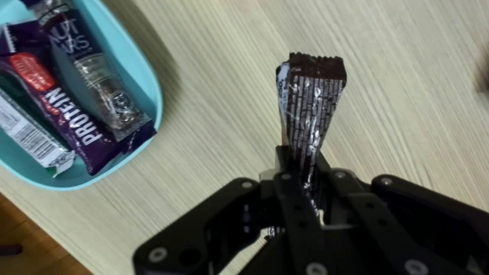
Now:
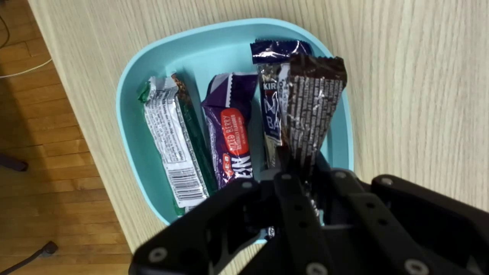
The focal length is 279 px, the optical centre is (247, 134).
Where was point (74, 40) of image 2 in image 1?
out of view
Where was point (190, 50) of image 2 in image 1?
out of view
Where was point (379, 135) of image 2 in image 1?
[174, 30]
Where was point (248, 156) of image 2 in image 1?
[58, 88]
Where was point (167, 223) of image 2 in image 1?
[44, 186]
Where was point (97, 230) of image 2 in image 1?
out of view
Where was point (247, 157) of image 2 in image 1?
[58, 89]
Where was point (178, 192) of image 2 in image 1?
[34, 152]
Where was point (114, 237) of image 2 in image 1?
out of view
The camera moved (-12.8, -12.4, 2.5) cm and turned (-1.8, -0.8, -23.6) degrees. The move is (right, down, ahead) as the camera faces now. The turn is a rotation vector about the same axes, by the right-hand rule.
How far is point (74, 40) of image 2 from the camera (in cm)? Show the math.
Match in image 1: out of view, so can't triangulate
Estimated depth ~ 25.5 cm
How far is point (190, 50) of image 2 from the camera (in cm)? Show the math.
Match in image 1: out of view, so can't triangulate
Estimated depth ~ 22.6 cm
